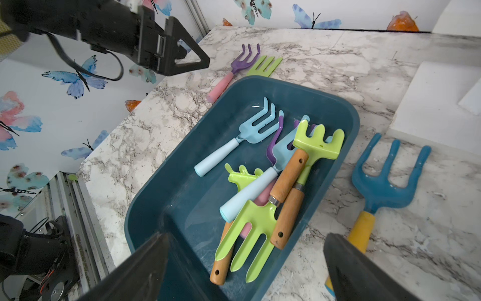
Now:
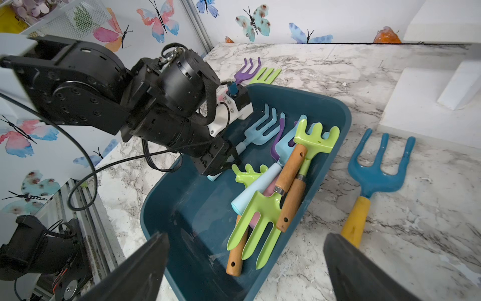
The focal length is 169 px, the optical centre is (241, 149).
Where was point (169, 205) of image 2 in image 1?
[158, 208]
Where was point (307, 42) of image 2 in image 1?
[312, 27]
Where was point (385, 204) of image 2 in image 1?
[391, 220]
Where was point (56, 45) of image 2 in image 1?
moved
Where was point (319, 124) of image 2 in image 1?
[322, 126]
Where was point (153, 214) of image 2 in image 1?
[140, 217]
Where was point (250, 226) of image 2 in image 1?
[240, 236]
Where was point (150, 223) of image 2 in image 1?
[135, 227]
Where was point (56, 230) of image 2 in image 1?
[43, 228]
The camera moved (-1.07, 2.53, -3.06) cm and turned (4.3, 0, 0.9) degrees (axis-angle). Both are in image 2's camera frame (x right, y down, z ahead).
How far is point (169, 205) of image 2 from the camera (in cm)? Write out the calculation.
In image 1: (158, 208)
Lens distortion: small
Corrected for the turn = (158, 208) rotated by (-4.3, 0, -0.9) degrees = (157, 224)
Shift in y = 224 − 205 = 19 px
Pixels from centre = 224 − 149 = 75 px
Depth = (focal length × move down − pixels from centre × move ahead) / shift = (169 × 2.53 − 75 × (-3.06)) / 19 = (427.57 − (-229.5)) / 19 = 657.07 / 19 = 34.6 cm
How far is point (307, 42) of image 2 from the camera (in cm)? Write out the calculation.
In image 1: (312, 27)
Lens distortion: small, but non-square pixels can throw off triangulation
Estimated depth ≈ 53.6 cm
